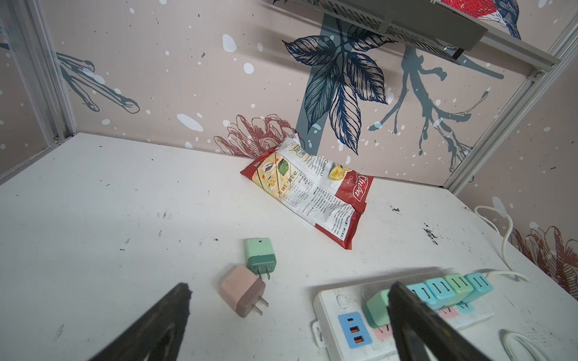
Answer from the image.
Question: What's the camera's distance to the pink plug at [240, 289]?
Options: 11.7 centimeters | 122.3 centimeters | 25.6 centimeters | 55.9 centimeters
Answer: 25.6 centimeters

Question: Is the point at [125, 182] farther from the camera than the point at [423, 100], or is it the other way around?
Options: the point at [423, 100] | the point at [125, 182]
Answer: the point at [423, 100]

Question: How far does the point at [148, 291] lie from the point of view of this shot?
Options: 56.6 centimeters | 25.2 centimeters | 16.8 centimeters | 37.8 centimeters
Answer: 25.2 centimeters

